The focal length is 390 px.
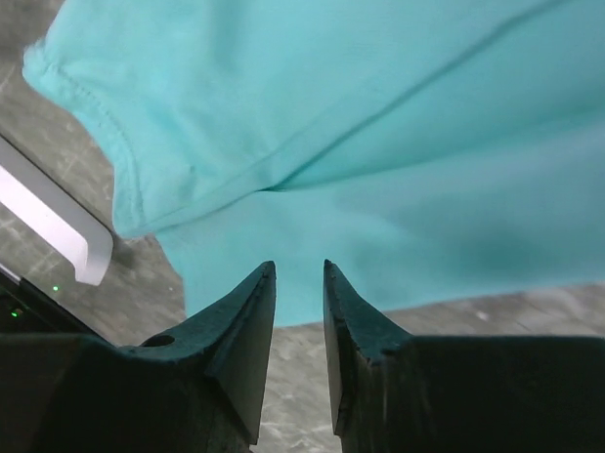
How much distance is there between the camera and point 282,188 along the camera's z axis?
0.21 m

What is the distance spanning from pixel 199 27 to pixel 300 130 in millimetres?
69

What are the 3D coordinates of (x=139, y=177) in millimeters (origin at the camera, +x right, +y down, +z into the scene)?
(-102, -31, 242)

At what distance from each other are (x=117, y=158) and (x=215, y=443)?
0.704 ft

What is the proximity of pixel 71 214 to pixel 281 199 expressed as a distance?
0.523 ft

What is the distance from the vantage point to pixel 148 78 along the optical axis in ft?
0.69

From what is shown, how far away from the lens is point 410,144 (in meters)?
0.17

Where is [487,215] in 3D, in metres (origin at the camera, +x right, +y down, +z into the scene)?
(0.085, -0.005, 0.173)

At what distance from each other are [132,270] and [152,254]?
1.26 inches

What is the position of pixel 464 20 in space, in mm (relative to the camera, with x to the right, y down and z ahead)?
(62, -79, 144)

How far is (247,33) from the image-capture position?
17.8cm

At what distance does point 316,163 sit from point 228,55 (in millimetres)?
68

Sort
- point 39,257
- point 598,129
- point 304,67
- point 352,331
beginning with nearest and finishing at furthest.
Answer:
1. point 352,331
2. point 598,129
3. point 304,67
4. point 39,257

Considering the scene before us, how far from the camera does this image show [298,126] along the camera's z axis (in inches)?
7.45

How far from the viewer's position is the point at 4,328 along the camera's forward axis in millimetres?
349

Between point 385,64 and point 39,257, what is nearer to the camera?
point 385,64

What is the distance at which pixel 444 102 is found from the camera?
159mm

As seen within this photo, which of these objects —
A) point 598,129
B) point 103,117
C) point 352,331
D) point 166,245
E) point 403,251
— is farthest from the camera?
point 166,245

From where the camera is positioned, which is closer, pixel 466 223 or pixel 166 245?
pixel 466 223

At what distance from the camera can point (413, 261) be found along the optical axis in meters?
0.20

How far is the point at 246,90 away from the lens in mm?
191

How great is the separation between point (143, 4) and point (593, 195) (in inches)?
8.88

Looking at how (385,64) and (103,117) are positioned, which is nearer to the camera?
(385,64)
